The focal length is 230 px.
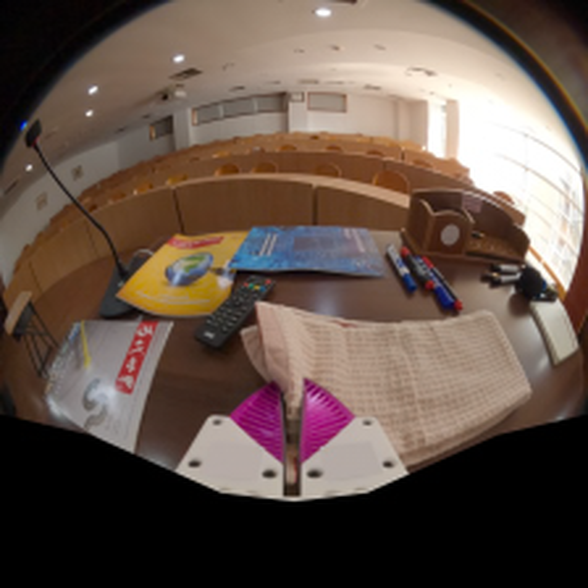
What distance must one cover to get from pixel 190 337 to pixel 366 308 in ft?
0.83

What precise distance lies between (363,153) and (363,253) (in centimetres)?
355.2

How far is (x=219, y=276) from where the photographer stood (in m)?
0.39

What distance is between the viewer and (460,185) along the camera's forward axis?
1.74 meters

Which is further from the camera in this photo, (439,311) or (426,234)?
(426,234)

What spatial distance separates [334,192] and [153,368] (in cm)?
158.4

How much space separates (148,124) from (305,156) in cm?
633.5

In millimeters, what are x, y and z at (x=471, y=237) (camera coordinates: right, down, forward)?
(450, -141, 440)

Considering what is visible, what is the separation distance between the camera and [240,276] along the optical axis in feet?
1.30

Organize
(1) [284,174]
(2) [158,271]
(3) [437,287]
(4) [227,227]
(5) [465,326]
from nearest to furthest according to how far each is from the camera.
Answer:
(5) [465,326]
(3) [437,287]
(2) [158,271]
(1) [284,174]
(4) [227,227]

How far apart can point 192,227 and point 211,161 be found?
1.41 m

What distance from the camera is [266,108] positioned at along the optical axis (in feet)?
16.43

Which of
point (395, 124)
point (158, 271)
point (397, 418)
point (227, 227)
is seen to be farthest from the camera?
point (395, 124)

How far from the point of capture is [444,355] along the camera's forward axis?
0.747 feet

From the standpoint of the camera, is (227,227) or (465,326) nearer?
(465,326)

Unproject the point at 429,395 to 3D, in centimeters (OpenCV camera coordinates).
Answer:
(14.0, 10.6, 19.0)

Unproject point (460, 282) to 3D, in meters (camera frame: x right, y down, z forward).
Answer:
(0.323, -0.021, 0.359)

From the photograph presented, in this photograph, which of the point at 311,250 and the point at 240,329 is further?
the point at 311,250

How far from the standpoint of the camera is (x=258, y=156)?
2837mm

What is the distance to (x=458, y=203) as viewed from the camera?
1.420 ft

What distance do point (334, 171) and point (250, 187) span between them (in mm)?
888

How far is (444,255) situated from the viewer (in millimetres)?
417

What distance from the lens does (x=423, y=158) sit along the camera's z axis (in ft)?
8.83
